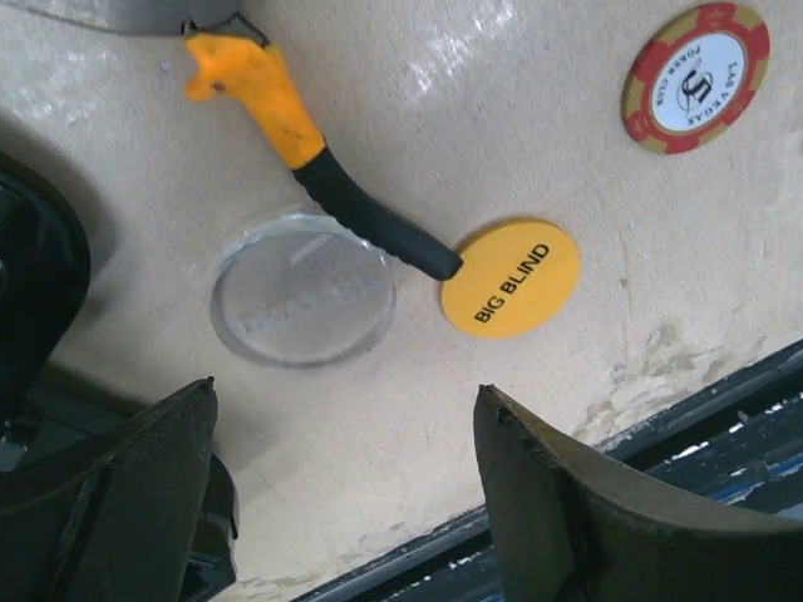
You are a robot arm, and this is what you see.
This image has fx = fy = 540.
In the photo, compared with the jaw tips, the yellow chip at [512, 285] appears higher.
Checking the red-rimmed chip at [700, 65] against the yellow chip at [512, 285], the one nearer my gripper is the yellow chip.
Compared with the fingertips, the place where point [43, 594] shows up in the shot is lower.
